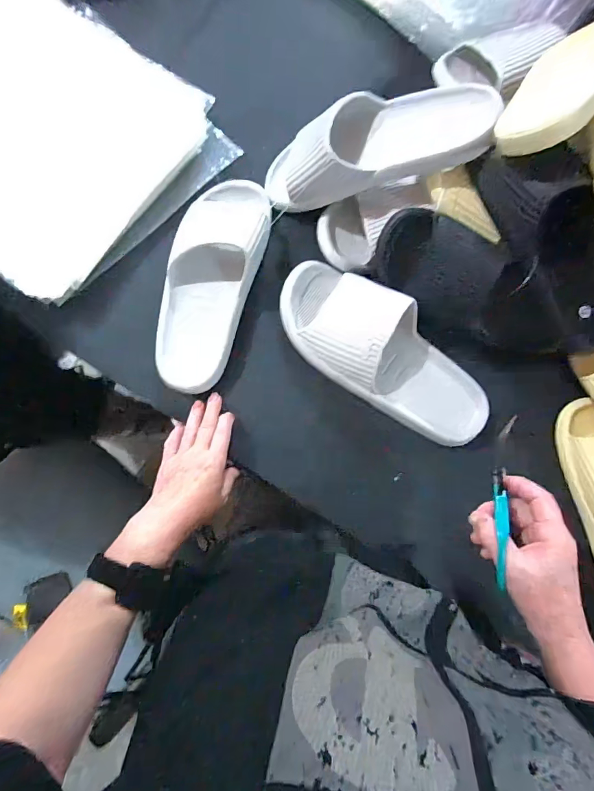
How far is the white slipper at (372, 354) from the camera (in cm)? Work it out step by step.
Opposite edges: (284, 282), (490, 413)
Actual size across the view ≈ 28.7 cm
Size in pixels = sqrt((490 - 284)^2 + (413 - 282)^2) = 244 px
Focal length ≈ 410 px
Depth = focal length * actual size / size in pixels = 410 * 28.7 / 244 = 48.2 cm
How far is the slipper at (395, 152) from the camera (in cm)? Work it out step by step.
Opposite edges: (266, 177), (504, 104)
Actual size across the view ≈ 27.9 cm
Size in pixels = sqrt((504 - 266)^2 + (177 - 104)^2) = 249 px
Depth = focal length * actual size / size in pixels = 410 * 27.9 / 249 = 45.9 cm
